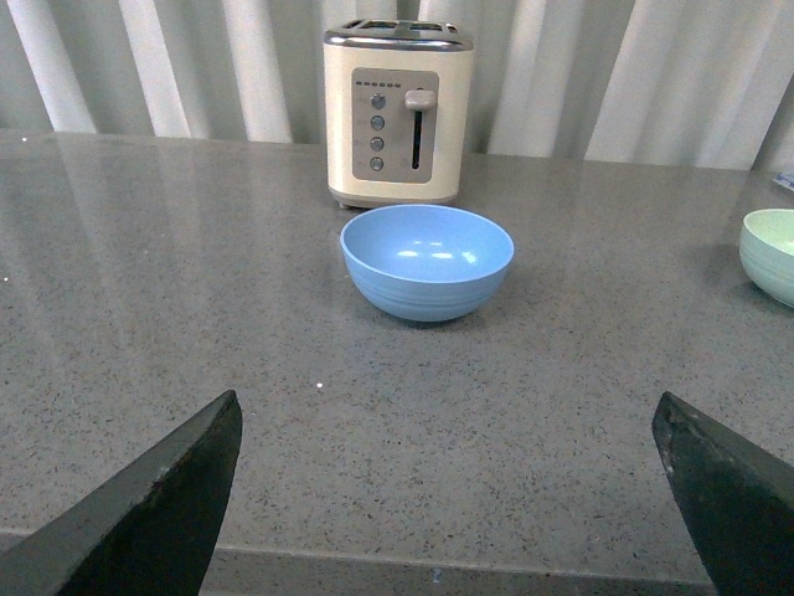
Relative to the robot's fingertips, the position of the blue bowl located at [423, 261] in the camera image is higher.
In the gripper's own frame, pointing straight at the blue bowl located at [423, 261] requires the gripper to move down.
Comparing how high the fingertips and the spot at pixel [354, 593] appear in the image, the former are higher.
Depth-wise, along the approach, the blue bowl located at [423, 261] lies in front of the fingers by 33 centimetres.
